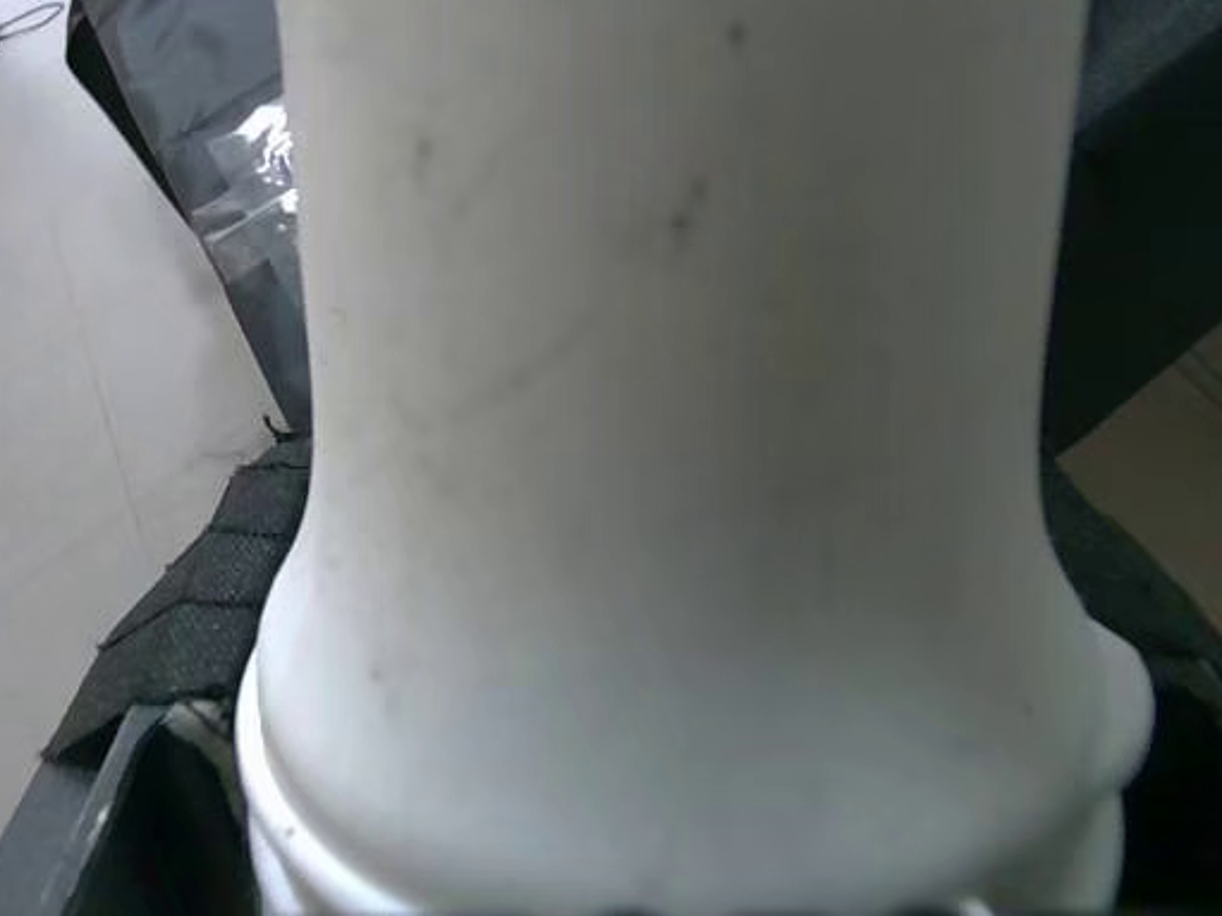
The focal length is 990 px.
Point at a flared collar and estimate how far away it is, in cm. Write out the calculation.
Pixel: (694, 773)
Opposite edges: (309, 342), (1043, 342)
Apparent size = 1043 - 309 = 734 px
Actual size ≈ 4.5 cm
Depth = focal length × actual size / apparent size = 990 × 4.5 / 734 = 6.1 cm
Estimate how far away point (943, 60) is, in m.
0.049
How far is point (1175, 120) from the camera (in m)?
0.218
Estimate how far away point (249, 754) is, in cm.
6.4
